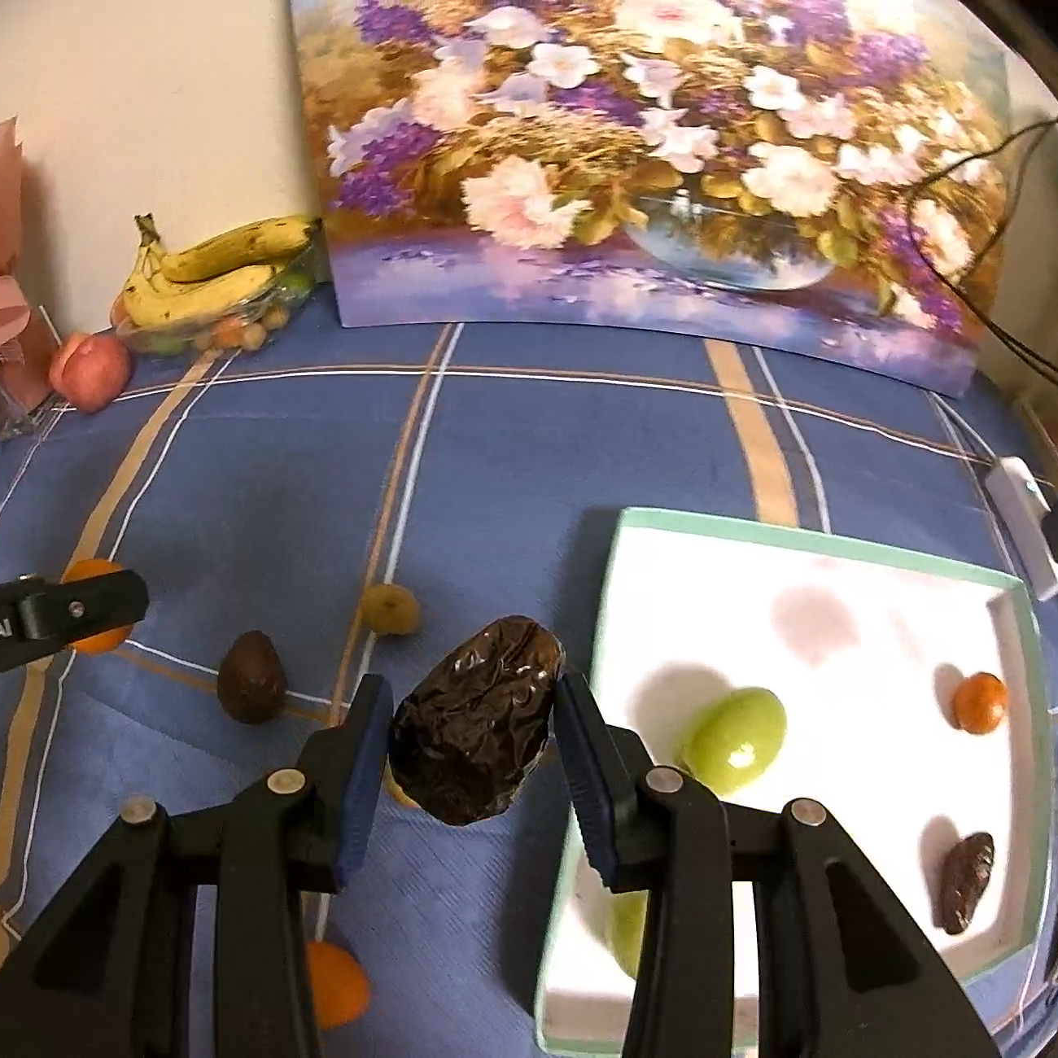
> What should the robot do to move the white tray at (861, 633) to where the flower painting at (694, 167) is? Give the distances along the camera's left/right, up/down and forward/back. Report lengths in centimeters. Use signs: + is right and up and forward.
(-4.9, 30.2, 3.7)
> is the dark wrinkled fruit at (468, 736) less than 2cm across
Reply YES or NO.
NO
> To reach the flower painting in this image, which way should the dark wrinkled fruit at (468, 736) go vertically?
up
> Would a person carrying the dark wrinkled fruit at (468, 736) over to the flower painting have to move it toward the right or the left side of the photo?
right
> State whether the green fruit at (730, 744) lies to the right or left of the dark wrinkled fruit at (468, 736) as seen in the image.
right
